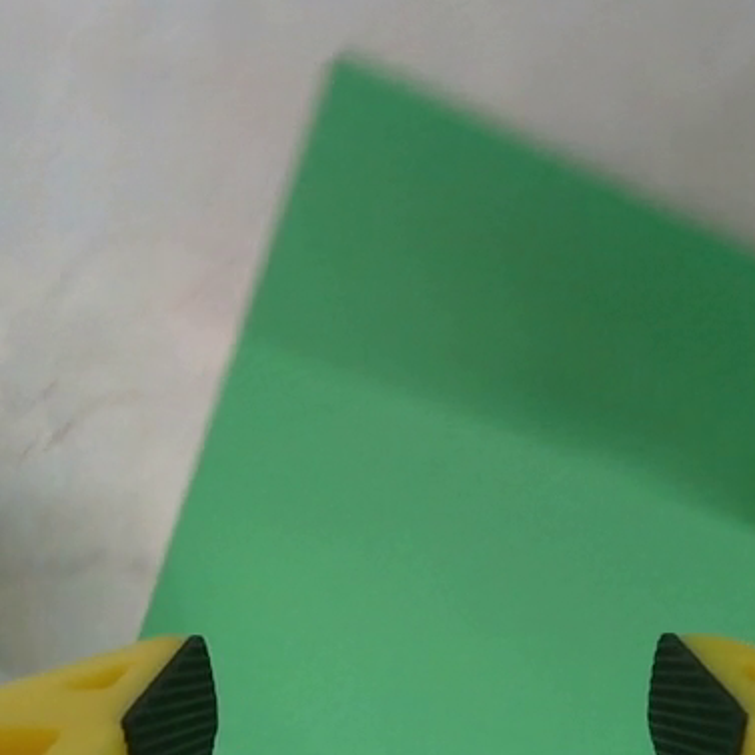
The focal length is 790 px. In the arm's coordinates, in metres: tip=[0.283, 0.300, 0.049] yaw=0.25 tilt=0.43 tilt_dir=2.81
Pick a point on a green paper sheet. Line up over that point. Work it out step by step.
Green paper sheet: at (537, 427)
Going straight down, the gripper lands at: (519, 539)
Gap right in the picture ≈ 0.003 m
Gap up in the picture ≈ 0.019 m
Picture right, in the arm's axes = (cos(yaw), sin(yaw)) = (cos(0.25), sin(0.25)) = (0.969, 0.247)
Picture up, in the arm's axes = (-sin(yaw), cos(yaw)) = (-0.247, 0.969)
Move = gap right × picture right + gap up × picture up = 0.003 × (0.969, 0.247) + 0.019 × (-0.247, 0.969) = (-0.002, 0.019) m
New position = tip + move = (0.283, 0.300) + (-0.002, 0.019) = (0.281, 0.319) m
Length of the move = √((-0.002)² + 0.019²) = 0.019 m
Lined up before moving (within 0.02 m)? 0.019 < 0.02, so yes
